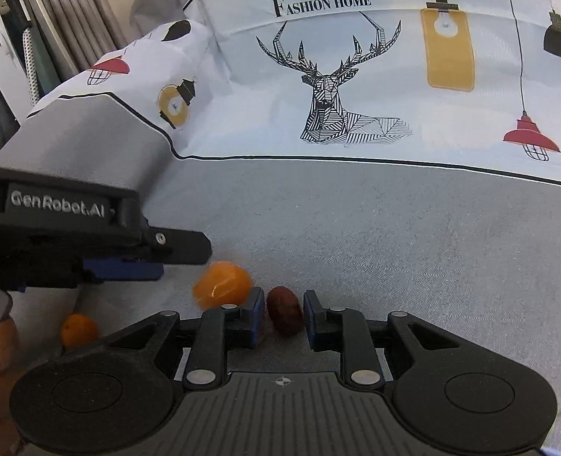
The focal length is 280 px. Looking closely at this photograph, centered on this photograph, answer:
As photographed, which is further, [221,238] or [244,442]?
[221,238]

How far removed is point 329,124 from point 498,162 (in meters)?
0.20

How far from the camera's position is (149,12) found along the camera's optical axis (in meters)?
0.42

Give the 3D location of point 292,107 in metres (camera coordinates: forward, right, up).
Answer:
(0.345, 0.015, 0.159)

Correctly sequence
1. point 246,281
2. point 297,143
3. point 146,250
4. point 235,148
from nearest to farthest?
point 146,250 < point 246,281 < point 297,143 < point 235,148

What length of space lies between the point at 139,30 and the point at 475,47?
66.4cm

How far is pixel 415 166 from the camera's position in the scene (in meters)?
0.24

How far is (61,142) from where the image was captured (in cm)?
21.3

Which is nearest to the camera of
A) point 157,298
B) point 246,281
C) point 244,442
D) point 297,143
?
point 244,442

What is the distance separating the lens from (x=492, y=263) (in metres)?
0.15

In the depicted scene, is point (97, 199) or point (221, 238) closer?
point (97, 199)

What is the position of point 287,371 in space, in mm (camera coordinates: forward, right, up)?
(156, 4, -88)

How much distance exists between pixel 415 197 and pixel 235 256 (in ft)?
0.52

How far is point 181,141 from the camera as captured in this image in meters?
0.35

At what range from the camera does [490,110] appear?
23.5 cm

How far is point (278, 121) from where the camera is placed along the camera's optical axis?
1.128ft

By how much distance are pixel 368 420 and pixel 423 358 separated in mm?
26

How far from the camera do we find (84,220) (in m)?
0.07

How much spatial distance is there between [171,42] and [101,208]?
1.270 feet

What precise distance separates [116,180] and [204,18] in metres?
0.29

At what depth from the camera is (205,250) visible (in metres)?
0.16

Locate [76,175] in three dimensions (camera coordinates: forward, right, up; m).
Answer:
(0.227, -0.209, 0.054)

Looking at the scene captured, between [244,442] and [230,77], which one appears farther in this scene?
[230,77]
